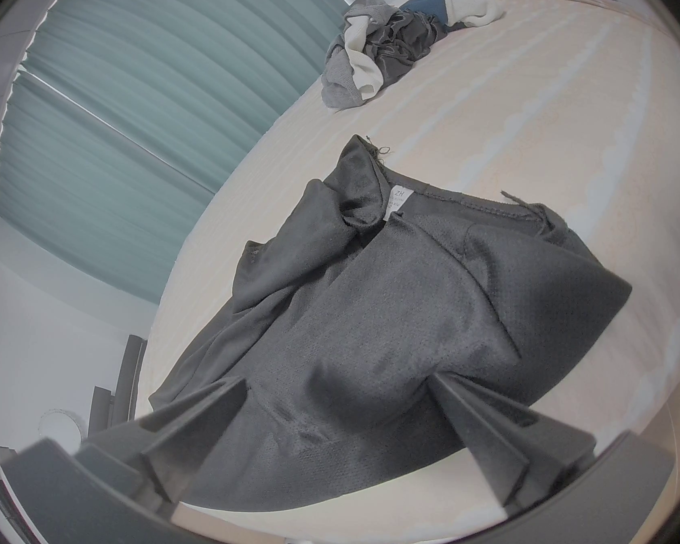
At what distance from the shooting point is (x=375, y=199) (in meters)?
0.160

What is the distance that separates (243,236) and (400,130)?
29.1 cm

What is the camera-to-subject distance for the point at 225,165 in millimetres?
1367

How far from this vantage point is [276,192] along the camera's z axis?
0.331m

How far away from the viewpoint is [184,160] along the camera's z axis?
1222 millimetres

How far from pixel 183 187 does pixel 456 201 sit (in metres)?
1.922

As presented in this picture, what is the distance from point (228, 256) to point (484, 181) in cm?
38.9

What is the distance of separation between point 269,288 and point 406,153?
0.174 meters

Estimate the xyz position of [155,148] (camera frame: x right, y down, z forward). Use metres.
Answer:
(-1.354, -0.924, 1.074)

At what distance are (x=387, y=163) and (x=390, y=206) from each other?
59 millimetres

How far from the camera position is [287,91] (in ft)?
3.790

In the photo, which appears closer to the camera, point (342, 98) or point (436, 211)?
point (436, 211)

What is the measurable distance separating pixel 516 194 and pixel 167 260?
8.053 feet

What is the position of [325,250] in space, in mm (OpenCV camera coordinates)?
(-11, -16, 155)

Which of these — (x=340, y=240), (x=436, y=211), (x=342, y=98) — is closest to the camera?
(x=436, y=211)

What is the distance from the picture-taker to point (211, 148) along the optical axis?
49.09 inches

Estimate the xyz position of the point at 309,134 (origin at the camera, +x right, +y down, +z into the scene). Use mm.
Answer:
(-60, -280, 378)

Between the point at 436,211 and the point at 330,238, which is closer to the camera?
the point at 436,211

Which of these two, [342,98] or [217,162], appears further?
[217,162]

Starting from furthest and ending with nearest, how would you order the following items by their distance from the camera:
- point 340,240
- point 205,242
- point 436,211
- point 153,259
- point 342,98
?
point 153,259 → point 205,242 → point 342,98 → point 340,240 → point 436,211

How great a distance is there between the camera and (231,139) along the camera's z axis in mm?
1256

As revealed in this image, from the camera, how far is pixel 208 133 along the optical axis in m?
1.168

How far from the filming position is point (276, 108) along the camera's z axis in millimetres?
1213
